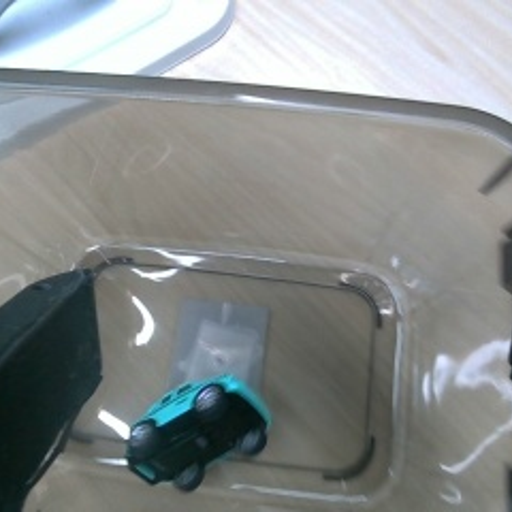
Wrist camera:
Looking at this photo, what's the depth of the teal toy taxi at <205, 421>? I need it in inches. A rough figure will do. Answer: ~9 in
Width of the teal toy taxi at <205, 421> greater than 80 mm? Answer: No
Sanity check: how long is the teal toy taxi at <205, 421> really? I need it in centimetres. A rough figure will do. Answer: ~7 cm
